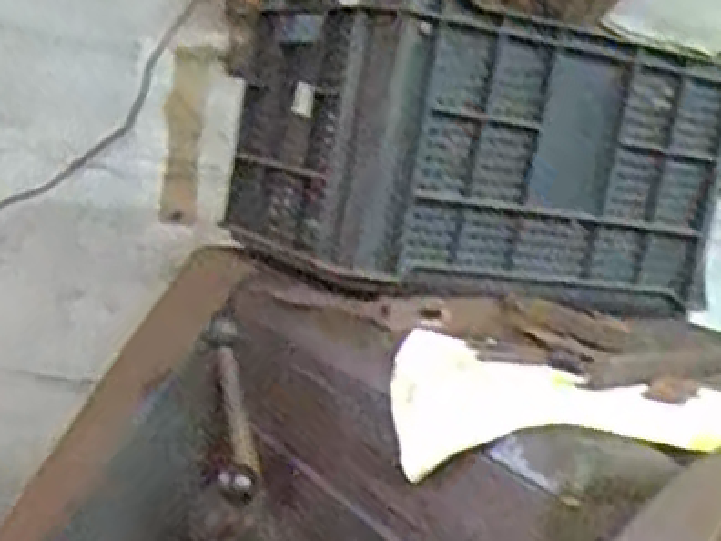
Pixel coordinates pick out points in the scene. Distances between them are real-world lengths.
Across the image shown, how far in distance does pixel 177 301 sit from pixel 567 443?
727 mm

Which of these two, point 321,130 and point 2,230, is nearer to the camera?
point 321,130

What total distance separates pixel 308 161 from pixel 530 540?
1.825ft

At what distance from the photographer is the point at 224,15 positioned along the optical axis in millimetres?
2145

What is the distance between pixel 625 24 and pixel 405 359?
141.7cm

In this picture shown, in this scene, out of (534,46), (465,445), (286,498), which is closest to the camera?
(465,445)

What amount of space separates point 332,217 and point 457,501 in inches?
15.53

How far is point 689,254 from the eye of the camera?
1.305 metres

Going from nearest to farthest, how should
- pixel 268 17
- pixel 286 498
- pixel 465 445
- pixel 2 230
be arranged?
pixel 465 445, pixel 286 498, pixel 268 17, pixel 2 230

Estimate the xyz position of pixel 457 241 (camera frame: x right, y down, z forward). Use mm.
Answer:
(100, -30, 1172)

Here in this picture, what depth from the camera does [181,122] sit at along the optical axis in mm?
2132

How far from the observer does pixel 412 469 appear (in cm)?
87.1

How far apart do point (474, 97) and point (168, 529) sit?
1.743 feet

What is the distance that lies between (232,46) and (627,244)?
1117 millimetres

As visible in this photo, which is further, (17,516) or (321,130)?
(17,516)

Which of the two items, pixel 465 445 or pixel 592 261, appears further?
pixel 592 261

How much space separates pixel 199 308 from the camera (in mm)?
1320

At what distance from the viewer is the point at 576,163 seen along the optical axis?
1224 millimetres

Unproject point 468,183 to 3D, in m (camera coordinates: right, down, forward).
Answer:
(0.110, -0.089, 1.164)

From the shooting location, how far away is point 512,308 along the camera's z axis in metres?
1.078

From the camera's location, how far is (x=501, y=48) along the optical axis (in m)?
1.148

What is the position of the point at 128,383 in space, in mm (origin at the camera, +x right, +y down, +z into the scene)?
(-280, 136, 1341)

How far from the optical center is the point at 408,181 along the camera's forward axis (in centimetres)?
113.1
